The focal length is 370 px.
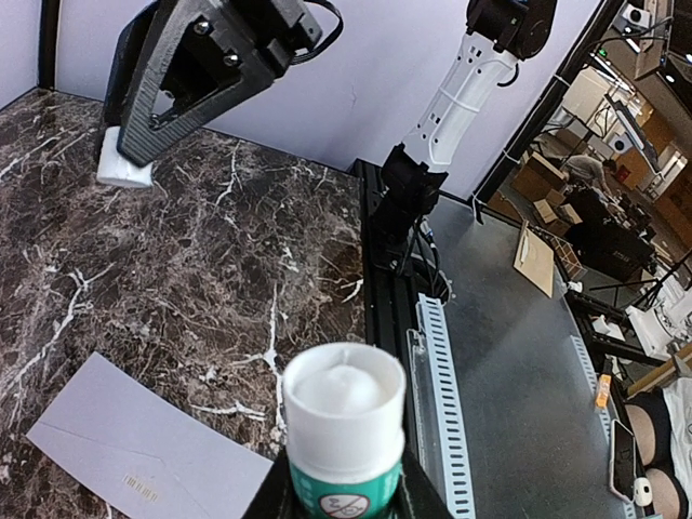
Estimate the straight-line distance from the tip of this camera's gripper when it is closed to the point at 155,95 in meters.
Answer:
0.14

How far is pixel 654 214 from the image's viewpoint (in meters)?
3.60

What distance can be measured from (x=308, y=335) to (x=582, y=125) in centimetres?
70.9

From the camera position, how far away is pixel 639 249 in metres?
2.73

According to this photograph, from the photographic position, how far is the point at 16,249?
12.52 inches

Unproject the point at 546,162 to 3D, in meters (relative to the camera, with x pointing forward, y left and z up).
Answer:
(3.119, -2.028, 0.954)

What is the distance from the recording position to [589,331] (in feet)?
2.14

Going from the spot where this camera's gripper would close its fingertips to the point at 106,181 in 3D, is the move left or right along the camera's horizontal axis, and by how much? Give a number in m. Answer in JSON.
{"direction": "left", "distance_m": 0.097}

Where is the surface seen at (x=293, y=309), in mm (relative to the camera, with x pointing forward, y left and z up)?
(430, 51, -56)

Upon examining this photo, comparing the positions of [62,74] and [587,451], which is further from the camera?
[62,74]

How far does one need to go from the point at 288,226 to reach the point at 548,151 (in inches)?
157.72

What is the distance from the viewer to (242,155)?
0.61 meters

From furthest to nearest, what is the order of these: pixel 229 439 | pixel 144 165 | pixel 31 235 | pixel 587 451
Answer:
pixel 587 451
pixel 31 235
pixel 229 439
pixel 144 165

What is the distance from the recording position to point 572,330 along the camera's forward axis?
643 millimetres

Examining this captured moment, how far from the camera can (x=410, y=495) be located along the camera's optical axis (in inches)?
2.61

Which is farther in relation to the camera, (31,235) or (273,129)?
(273,129)

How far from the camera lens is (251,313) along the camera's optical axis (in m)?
0.40

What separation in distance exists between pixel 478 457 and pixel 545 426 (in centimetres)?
15.5

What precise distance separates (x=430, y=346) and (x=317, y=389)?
43.8 cm

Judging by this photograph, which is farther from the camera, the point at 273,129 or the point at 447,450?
the point at 273,129

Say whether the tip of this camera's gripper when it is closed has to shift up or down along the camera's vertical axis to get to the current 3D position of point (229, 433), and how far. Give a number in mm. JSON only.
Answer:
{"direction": "down", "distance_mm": 102}

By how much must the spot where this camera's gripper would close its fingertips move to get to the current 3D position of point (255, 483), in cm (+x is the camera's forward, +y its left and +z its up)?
(18.4, 7.3, -13.8)

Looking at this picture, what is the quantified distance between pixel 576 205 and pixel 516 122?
3059 mm

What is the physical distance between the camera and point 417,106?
2.197 feet

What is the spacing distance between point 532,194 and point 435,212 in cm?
308.3

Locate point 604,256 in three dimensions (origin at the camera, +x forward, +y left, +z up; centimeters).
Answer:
(281.0, -246.9, 4.2)

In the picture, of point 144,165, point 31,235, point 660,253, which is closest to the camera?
point 144,165
